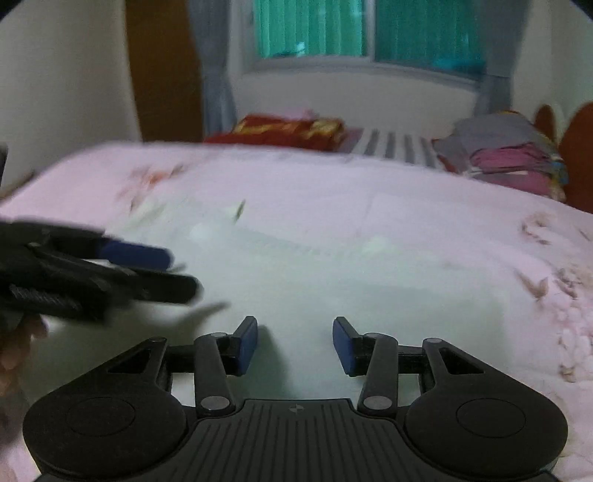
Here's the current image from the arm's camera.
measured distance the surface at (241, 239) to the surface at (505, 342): 24.1 cm.
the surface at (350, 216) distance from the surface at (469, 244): 12.8 cm.
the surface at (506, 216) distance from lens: 27.8 cm.
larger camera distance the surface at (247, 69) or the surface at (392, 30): The surface at (247, 69).
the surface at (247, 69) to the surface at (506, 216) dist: 192.5 cm.
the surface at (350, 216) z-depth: 27.8 cm.
